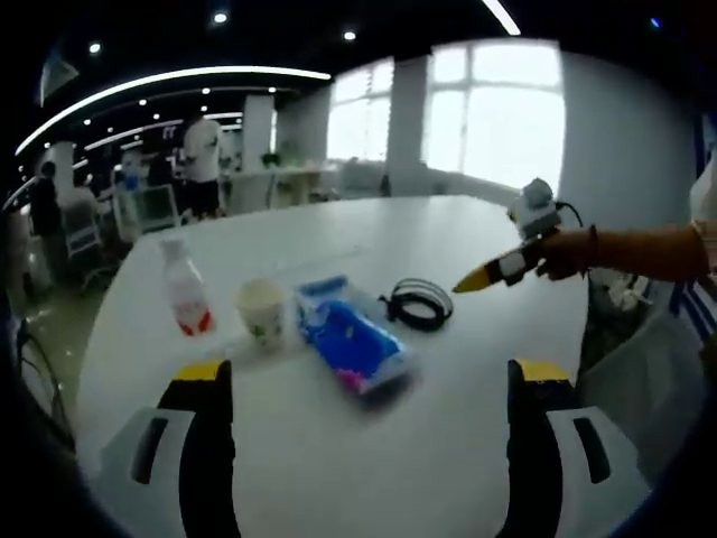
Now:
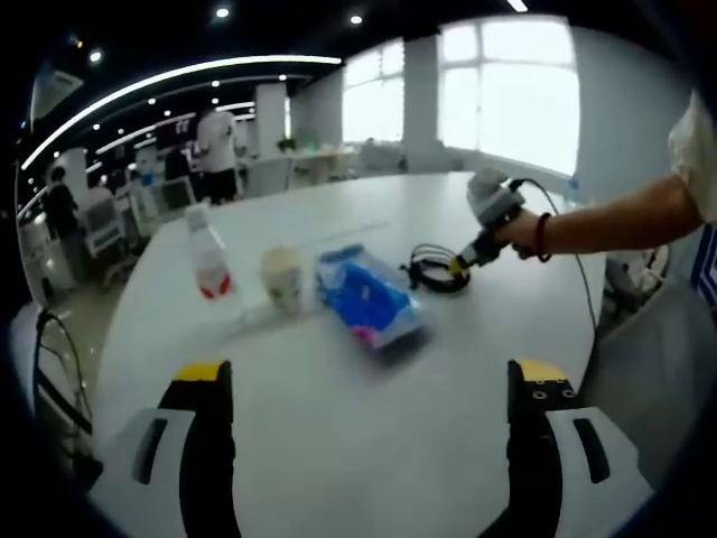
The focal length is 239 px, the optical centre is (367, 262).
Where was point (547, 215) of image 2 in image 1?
moved
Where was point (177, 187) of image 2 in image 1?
[160, 194]
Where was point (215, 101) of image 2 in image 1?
[204, 109]
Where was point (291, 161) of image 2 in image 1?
[274, 176]
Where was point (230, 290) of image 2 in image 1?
[209, 328]
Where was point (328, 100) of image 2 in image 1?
[315, 116]
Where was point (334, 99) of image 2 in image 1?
[321, 115]
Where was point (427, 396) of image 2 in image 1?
[414, 439]
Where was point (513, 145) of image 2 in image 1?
[497, 168]
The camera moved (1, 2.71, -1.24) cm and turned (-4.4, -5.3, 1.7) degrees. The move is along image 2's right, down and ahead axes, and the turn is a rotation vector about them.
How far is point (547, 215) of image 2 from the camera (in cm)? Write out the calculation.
Match in image 1: it moved, so can't triangulate
Depth by eye ≈ 24.2 cm
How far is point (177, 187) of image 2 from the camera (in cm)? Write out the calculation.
Match in image 1: (160, 194)
Lens distortion: too large to triangulate
Depth by eye ≈ 149.6 cm
